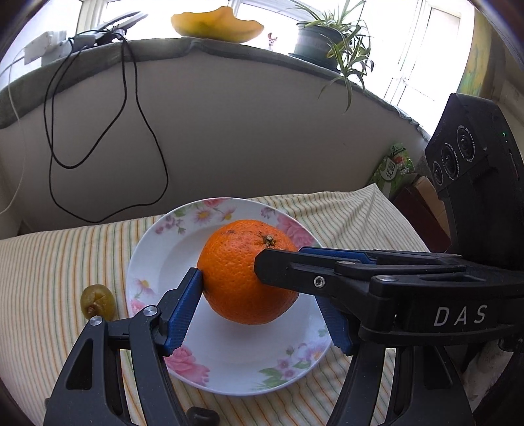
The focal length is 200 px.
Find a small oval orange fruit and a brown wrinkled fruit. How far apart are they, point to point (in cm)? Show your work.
Small oval orange fruit: at (233, 290), depth ≈ 10.4 cm
Brown wrinkled fruit: at (97, 299), depth ≈ 10.7 cm
Difference across the image ≈ 11.1 cm
Depth difference = 10.7 - 10.4 = 0.3 cm
Straight-line distance = √(difference across the image² + depth difference²) = √(11.1² + 0.3²) = 11.1 cm
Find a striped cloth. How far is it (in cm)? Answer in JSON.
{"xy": [88, 262], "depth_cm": 14.3}
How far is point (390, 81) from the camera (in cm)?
122.7
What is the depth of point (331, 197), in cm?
30.1
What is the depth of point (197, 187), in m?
0.434
